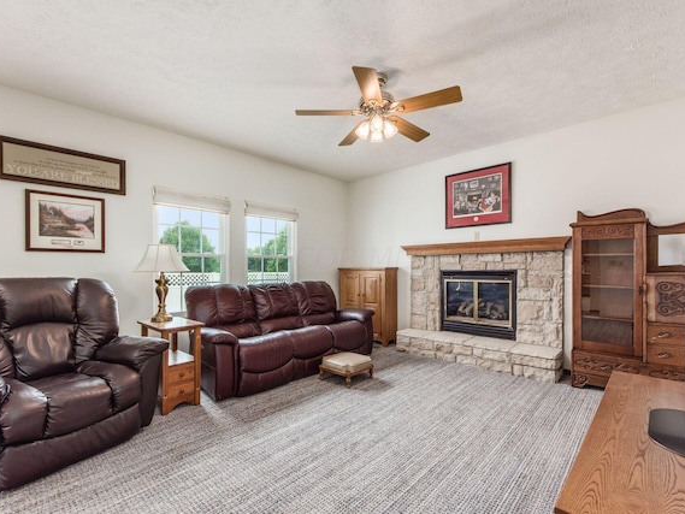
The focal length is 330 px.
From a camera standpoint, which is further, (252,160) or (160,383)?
(252,160)

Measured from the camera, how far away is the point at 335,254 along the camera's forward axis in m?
5.78

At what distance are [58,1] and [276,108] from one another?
5.27 feet

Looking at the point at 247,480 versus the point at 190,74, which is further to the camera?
the point at 190,74

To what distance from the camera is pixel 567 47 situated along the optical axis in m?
2.26

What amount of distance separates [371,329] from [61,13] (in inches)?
155

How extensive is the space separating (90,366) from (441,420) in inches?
105

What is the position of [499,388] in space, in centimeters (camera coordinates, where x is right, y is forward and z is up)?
(154, 322, -129)

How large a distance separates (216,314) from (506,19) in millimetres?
3547

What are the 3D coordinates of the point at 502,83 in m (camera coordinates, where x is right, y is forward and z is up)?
(1.34, 2.74, 1.45)

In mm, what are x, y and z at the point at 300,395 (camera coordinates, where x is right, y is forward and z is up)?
(-393, 3126, -1302)

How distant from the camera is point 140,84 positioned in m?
2.82

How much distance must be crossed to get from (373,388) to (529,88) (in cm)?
307

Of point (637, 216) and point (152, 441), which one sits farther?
point (637, 216)

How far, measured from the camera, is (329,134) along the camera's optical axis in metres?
3.78

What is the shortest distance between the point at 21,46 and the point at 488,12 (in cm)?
311

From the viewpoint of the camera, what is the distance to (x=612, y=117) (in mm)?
3329

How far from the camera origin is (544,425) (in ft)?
8.11

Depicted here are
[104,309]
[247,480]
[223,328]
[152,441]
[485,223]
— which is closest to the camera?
[247,480]

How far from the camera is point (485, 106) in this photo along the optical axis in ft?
10.3

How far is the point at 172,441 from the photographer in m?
2.33

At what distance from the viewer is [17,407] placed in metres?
1.85

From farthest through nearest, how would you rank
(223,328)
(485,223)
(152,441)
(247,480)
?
(485,223) > (223,328) > (152,441) > (247,480)
